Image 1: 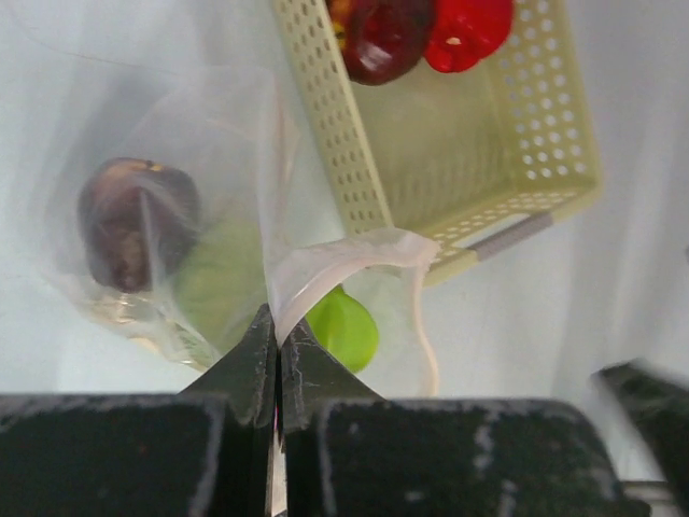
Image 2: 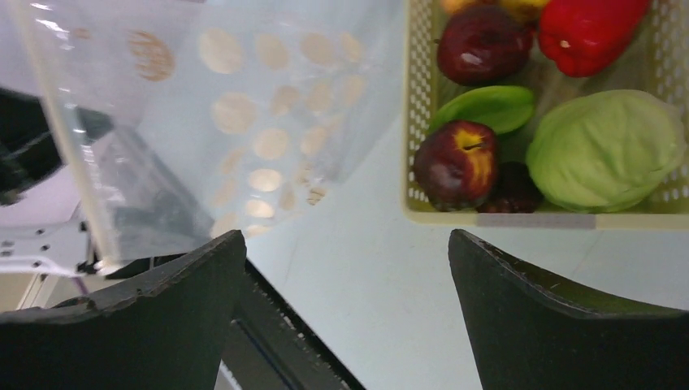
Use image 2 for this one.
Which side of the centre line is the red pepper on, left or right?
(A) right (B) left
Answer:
(A)
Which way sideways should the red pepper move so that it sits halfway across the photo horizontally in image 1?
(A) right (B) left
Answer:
(B)
